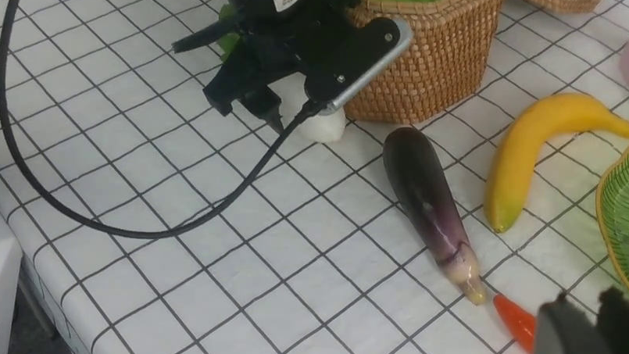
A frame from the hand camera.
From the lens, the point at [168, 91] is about 673 mm away.
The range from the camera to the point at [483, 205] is 587 mm.
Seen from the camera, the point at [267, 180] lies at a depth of 600 mm.
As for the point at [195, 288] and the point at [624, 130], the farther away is the point at [624, 130].
